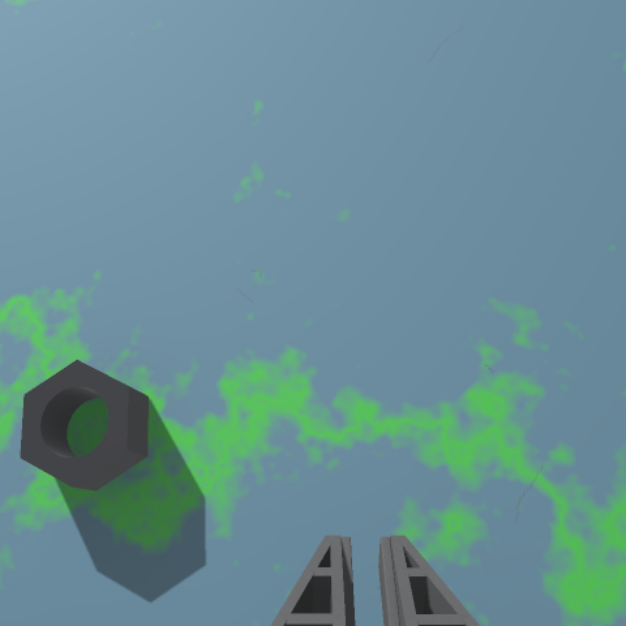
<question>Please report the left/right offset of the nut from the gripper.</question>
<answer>Left by 0.072 meters</answer>
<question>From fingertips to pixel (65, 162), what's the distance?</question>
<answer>0.136 meters</answer>
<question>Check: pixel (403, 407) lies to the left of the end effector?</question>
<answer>No</answer>
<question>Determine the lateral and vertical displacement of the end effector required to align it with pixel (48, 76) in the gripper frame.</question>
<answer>Left by 0.087 meters, then up by 0.068 meters</answer>
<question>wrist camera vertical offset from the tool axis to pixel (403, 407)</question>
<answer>Up by 0.005 meters</answer>
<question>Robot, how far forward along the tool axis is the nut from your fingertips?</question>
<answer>0.043 meters</answer>
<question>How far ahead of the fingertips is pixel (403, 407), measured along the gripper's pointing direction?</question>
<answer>0.041 meters</answer>
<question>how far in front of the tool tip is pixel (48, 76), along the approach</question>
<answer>0.120 meters</answer>
